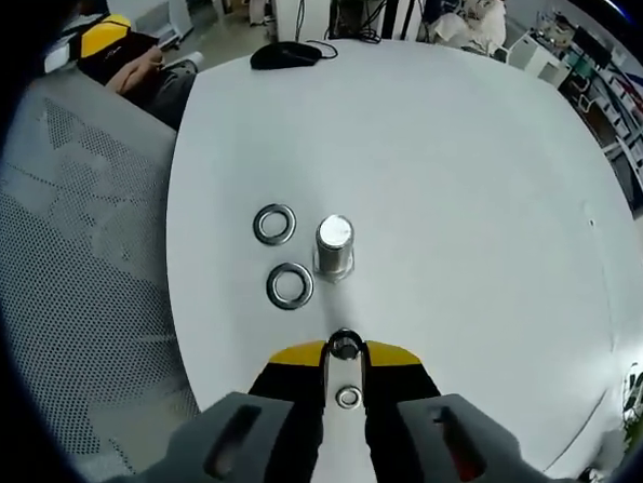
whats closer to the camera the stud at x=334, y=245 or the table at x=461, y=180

the stud

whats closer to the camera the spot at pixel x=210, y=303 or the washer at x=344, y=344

the washer at x=344, y=344

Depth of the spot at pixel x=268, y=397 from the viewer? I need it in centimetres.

approximately 6.1 centimetres

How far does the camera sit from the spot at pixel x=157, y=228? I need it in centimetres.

approximately 21.0 centimetres

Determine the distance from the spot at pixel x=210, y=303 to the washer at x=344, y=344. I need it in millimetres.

approximately 116 millimetres

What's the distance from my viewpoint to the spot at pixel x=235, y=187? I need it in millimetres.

approximately 204 millimetres

